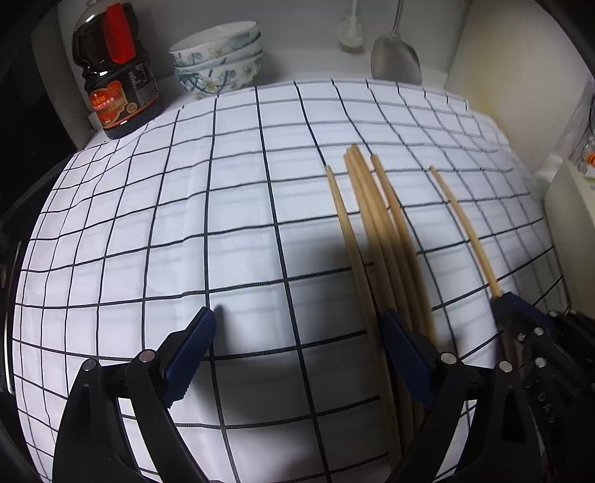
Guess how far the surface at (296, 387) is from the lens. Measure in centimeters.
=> 10.2 centimeters
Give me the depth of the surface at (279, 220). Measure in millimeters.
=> 151 millimeters
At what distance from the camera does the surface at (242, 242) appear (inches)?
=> 5.6 inches
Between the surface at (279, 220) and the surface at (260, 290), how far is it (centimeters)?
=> 5.0 centimeters
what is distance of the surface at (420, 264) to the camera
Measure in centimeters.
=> 13.7 centimeters
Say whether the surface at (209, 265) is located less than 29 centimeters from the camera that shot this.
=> Yes
